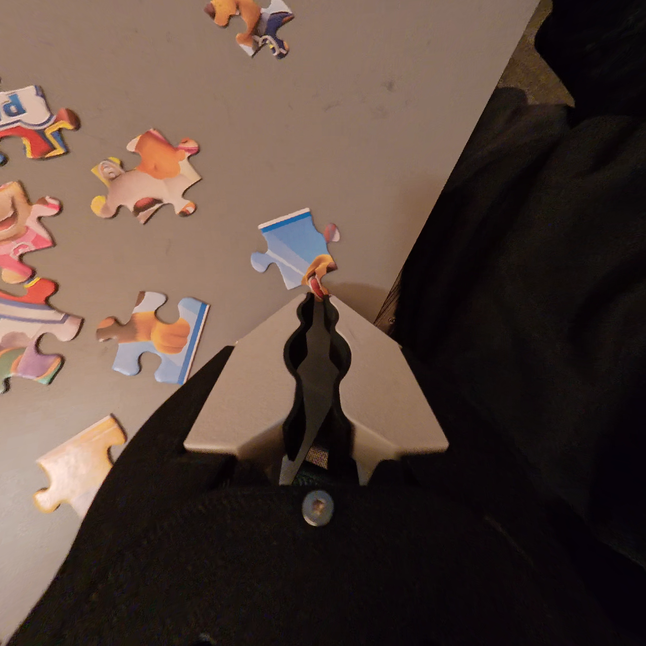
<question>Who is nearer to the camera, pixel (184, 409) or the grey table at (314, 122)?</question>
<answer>pixel (184, 409)</answer>
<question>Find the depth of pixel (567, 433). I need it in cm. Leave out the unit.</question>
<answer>15</answer>
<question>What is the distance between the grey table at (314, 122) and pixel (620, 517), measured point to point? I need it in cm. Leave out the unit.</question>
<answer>27</answer>
